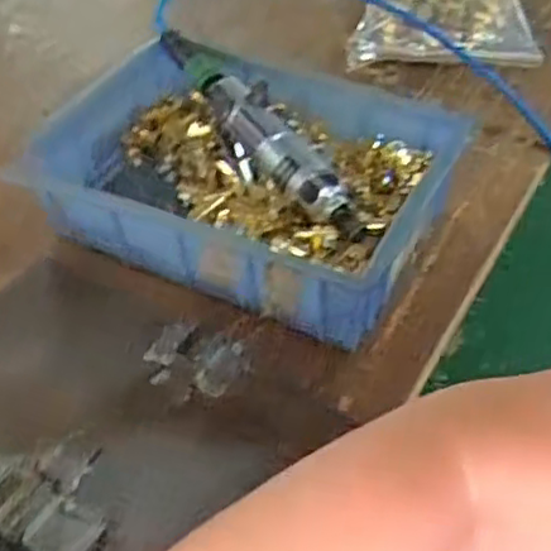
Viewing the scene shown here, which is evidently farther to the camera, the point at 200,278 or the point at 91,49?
the point at 91,49

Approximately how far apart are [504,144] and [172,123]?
0.30 metres

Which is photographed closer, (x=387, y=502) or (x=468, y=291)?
(x=387, y=502)

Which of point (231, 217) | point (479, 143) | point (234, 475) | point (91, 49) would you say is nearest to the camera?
point (234, 475)

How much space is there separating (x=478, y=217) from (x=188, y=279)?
255mm

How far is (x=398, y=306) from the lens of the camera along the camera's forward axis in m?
0.61

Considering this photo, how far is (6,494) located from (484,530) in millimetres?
292

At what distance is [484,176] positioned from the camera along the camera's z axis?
0.69 m

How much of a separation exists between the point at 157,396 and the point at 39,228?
0.623 ft

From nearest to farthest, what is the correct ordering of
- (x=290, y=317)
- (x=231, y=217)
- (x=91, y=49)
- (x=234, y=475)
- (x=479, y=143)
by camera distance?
(x=234, y=475)
(x=290, y=317)
(x=231, y=217)
(x=479, y=143)
(x=91, y=49)

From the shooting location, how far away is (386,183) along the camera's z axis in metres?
0.65

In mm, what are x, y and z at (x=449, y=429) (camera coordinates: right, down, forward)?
(72, 64, 333)

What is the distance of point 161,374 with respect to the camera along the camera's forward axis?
551mm

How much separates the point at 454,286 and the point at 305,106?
0.19m

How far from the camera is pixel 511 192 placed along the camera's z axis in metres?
0.69

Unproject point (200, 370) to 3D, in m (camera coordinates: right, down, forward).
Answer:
(-0.049, 0.063, 0.543)

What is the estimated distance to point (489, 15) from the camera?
2.714 feet

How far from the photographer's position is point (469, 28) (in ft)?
2.64

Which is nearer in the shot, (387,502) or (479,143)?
(387,502)

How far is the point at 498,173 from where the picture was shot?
2.277 feet

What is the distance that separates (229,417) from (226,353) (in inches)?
1.81

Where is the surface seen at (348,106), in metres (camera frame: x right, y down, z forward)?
(0.058, -0.134, 0.642)

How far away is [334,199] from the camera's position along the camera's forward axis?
591 millimetres
